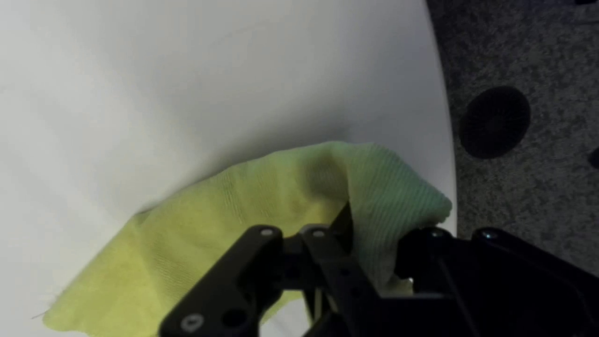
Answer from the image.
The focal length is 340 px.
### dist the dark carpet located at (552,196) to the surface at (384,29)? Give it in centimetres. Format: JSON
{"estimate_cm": 122.9}

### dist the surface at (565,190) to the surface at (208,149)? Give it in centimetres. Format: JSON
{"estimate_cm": 130.7}

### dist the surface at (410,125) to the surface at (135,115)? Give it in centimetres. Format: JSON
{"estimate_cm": 19.8}

